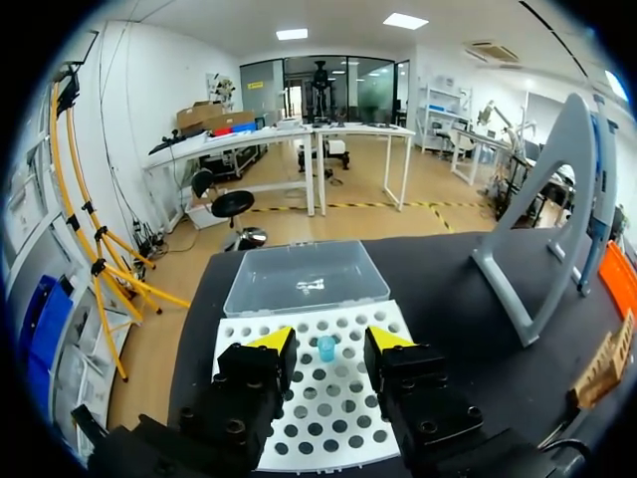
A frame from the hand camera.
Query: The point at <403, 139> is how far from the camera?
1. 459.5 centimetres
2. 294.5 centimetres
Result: 1.
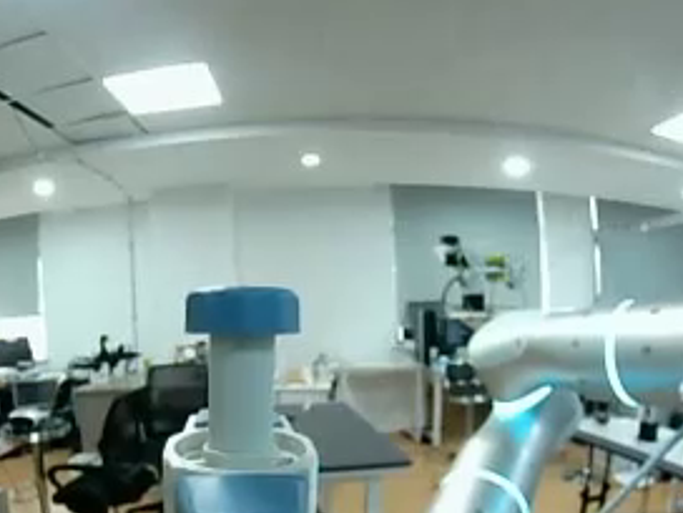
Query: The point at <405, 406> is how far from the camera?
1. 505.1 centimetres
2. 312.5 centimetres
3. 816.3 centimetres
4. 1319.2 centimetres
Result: 1.
